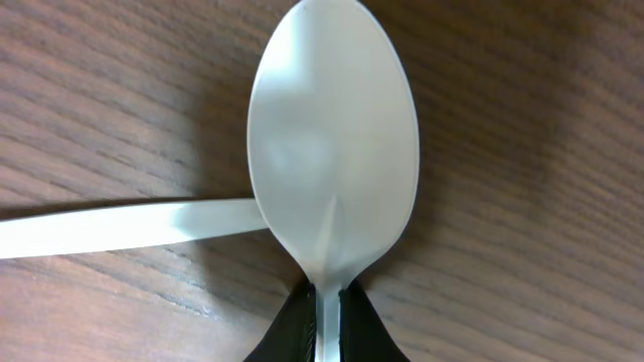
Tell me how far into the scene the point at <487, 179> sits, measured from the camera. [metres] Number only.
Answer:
0.086
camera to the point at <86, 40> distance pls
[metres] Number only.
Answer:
0.071
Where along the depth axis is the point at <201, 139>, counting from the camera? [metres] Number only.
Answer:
0.079
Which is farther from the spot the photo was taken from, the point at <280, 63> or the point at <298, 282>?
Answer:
point at <298, 282>
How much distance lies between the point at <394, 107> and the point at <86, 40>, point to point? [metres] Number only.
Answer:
0.070
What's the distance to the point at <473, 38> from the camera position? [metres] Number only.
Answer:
0.074
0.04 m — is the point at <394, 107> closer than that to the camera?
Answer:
No.
